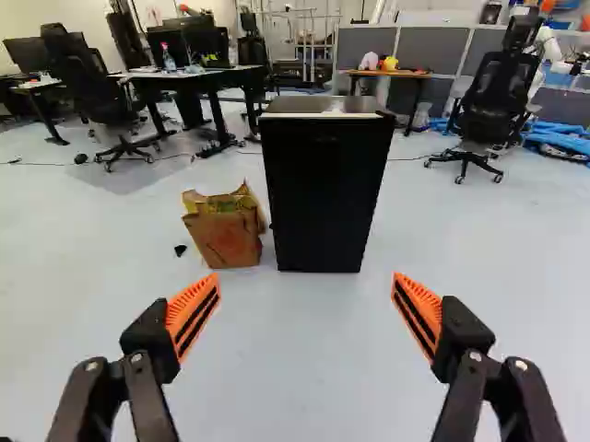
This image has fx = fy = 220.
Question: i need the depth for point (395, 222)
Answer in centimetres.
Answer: 154.2 cm.

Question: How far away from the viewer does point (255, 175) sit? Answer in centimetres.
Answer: 208.9 cm.

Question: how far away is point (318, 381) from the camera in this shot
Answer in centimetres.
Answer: 82.1 cm.

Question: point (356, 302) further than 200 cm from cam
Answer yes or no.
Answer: No.

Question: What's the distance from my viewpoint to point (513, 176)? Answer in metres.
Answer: 2.070 m.

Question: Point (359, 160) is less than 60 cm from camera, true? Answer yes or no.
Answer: No.

